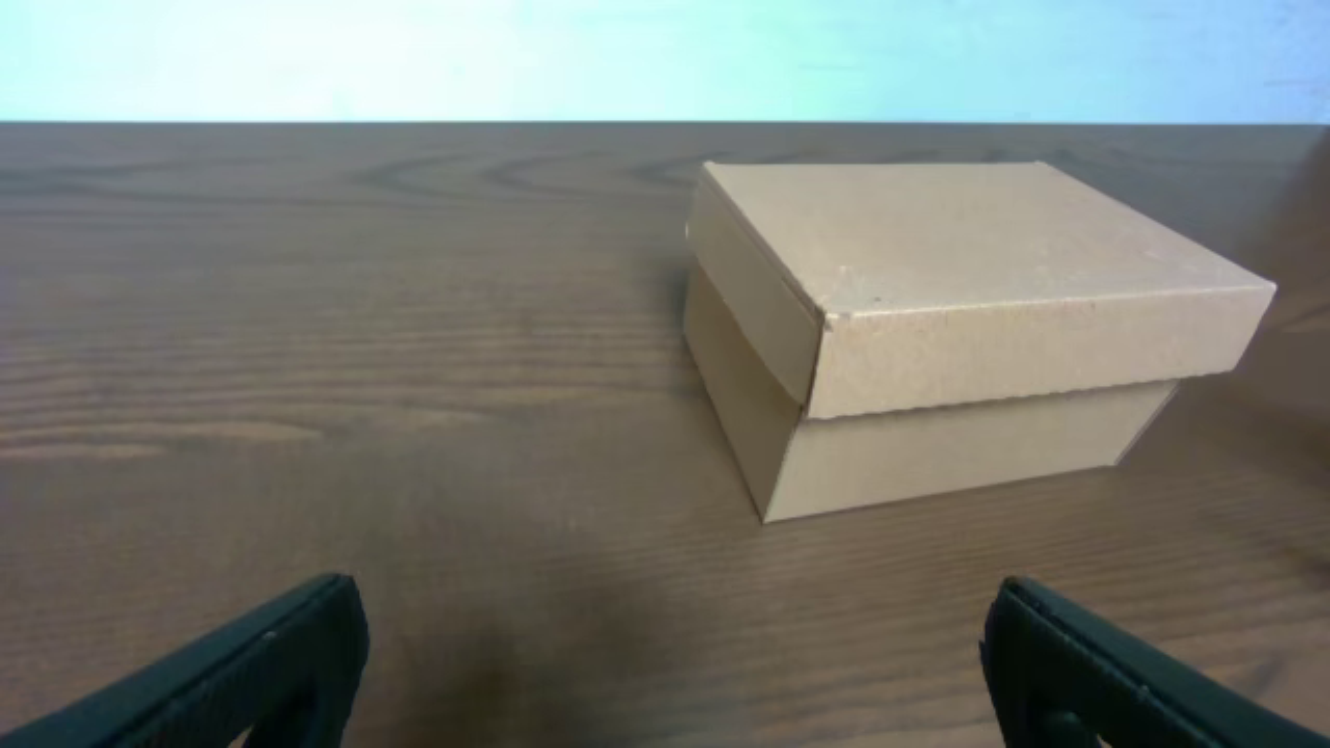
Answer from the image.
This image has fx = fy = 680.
Do you know how wide the cardboard box is?
[A] 32.1 centimetres
[B] 7.7 centimetres
[C] 3.8 centimetres
[D] 15.7 centimetres
D

